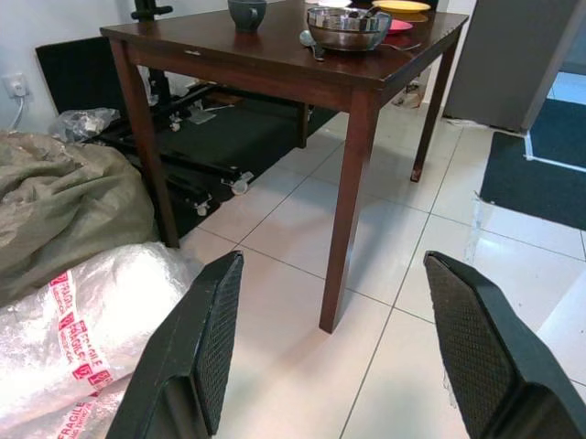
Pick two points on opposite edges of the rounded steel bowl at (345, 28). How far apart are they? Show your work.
Physical size ~ 14.9 cm
Edges: (308, 26), (387, 32)
Size in pixels = sqrt((387 - 308)**2 + (32 - 26)**2) = 79 px
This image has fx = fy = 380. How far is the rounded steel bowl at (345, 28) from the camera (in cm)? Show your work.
Depth = focal length * physical size / size in pixels = 380 * 14.9 / 79 = 71.7 cm
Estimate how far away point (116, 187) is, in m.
0.88
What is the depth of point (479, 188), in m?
1.57
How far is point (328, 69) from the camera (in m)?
0.64
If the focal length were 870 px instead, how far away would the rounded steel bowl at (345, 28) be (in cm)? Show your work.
Depth = focal length * physical size / size in pixels = 870 * 14.9 / 79 = 164.1 cm
